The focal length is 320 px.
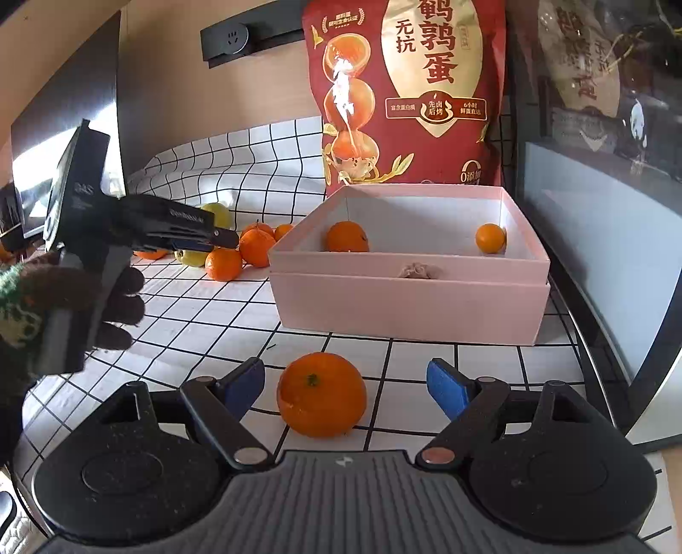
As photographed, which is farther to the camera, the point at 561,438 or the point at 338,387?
the point at 338,387

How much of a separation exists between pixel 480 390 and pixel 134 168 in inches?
31.51

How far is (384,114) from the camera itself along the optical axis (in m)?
0.335

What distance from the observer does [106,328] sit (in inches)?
7.55

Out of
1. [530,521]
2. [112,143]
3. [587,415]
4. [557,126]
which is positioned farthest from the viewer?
[112,143]

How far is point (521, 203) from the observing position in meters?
0.350

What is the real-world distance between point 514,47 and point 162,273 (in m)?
0.545

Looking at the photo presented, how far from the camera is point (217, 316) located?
0.282 m

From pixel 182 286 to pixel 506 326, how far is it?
34.2 cm

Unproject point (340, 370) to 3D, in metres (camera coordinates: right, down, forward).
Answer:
(-0.003, 0.043, 0.157)

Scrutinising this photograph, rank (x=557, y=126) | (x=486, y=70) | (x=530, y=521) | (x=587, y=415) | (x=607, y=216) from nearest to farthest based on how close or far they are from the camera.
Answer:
(x=530, y=521) < (x=587, y=415) < (x=607, y=216) < (x=486, y=70) < (x=557, y=126)

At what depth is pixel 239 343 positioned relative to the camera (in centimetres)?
24.4

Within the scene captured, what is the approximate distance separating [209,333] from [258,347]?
5.7 centimetres

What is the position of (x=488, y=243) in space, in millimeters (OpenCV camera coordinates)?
(153, -46, 314)

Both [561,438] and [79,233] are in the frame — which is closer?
[561,438]

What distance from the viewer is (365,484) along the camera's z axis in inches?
1.93

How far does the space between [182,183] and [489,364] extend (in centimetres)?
58.2

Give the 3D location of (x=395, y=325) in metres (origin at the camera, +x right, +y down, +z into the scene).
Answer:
(0.035, 0.027, 0.222)

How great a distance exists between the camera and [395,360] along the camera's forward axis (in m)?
0.209

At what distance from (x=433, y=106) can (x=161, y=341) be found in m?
0.373

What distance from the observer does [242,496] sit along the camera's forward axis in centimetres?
4.4

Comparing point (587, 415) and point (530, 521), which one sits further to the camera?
point (587, 415)

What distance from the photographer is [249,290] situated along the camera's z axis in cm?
31.6
